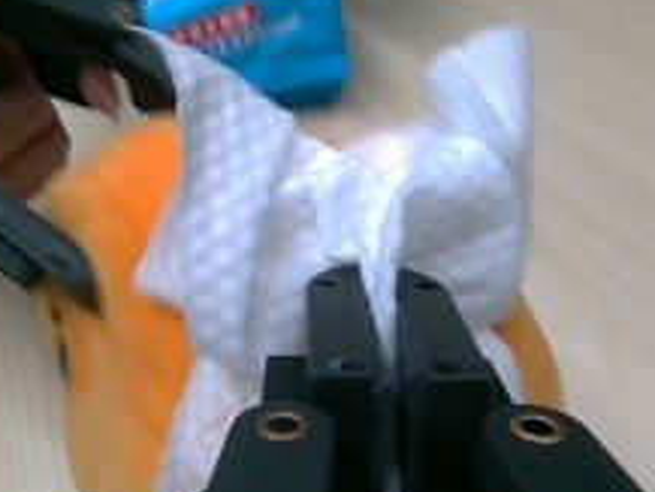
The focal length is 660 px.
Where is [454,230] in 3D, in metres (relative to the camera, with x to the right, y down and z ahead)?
(0.022, -0.003, 0.116)

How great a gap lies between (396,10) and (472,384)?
1.303 feet

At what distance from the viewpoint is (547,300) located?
9.71 inches

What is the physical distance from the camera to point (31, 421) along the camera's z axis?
22.3 centimetres

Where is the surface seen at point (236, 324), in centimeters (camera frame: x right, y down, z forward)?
(-1.5, 1.3, 10.9)

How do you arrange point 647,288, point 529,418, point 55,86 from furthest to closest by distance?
point 647,288 → point 55,86 → point 529,418

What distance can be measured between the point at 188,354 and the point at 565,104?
27.9 cm

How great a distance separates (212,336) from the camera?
10.9cm

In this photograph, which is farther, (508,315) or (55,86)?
(55,86)

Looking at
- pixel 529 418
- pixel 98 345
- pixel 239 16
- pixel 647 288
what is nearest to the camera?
pixel 529 418

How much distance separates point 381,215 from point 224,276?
0.03 m

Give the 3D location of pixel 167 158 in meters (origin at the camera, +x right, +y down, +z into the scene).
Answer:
(-0.039, -0.021, 0.159)

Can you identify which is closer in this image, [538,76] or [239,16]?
[239,16]

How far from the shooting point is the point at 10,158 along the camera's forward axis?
8.50 inches

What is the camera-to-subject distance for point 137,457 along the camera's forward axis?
4.71 inches

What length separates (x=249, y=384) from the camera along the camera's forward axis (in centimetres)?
11.3

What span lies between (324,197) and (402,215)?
0.02 m

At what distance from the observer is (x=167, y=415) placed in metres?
0.12

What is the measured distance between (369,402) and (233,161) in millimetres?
63

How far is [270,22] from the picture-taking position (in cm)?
32.1

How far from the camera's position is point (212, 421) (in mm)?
111

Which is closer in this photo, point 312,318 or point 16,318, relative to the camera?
point 312,318

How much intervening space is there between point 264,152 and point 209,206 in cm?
1.7
